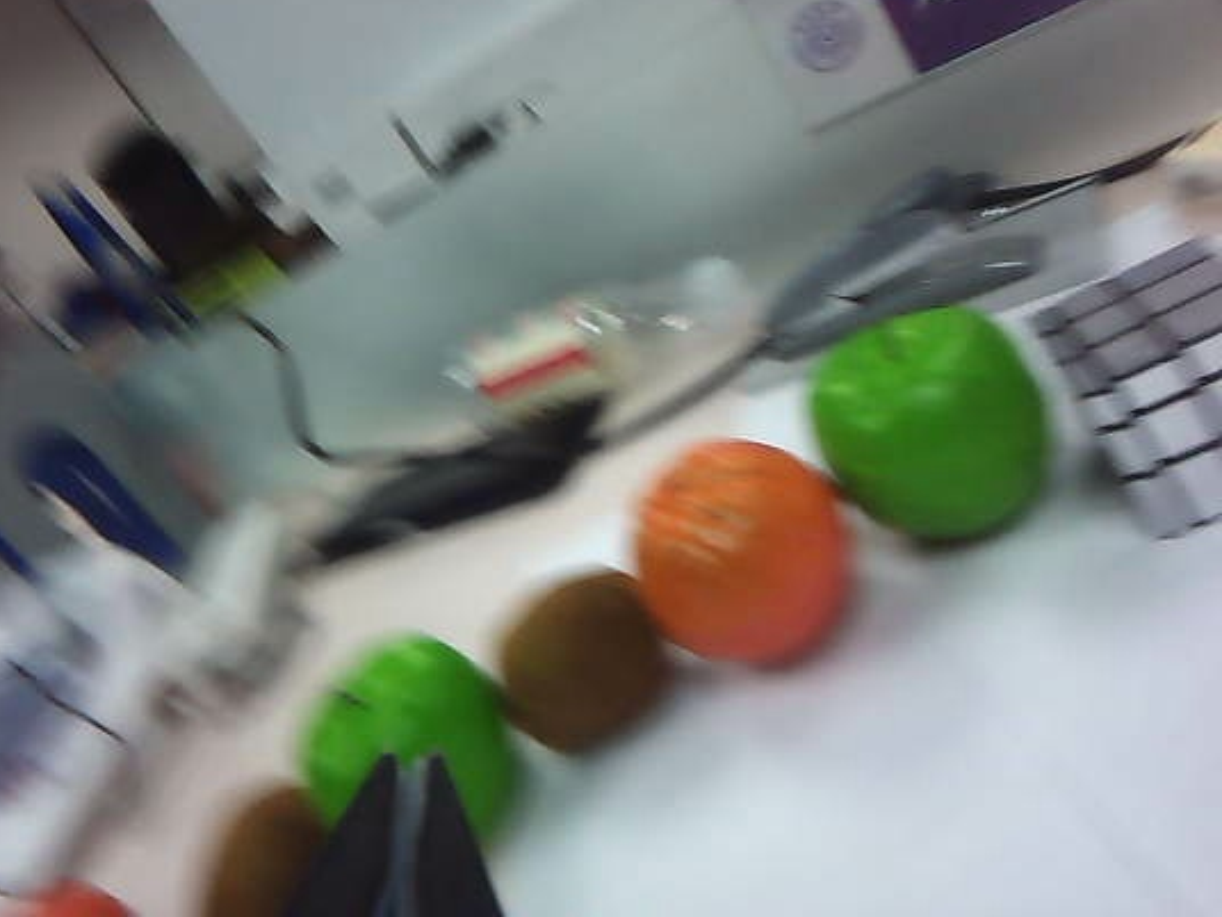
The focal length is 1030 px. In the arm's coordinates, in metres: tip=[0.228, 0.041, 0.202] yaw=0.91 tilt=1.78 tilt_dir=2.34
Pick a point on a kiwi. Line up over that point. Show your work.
Kiwi: pixel (587, 664)
Where the gripper would land: below the image
Error right in the image ≈ -0.057 m
Error up in the image ≈ 0.253 m
Image right, in the arm's axes = (cos(yaw), sin(yaw)) = (cos(0.91), sin(0.91)) = (0.614, 0.790)
Image up, in the arm's axes = (-sin(yaw), cos(yaw)) = (-0.790, 0.614)
Move = error right × image right + error up × image up = -0.057 × (0.614, 0.790) + 0.253 × (-0.790, 0.614) = (-0.235, 0.110) m
New position = tip + move = (0.228, 0.041) + (-0.235, 0.110) = (-0.007, 0.151) m
Distance to move = √((-0.235)² + 0.110²) = 0.259 m
Lined up before moving (within 0.02 m)? 0.259 ≥ 0.02, so no
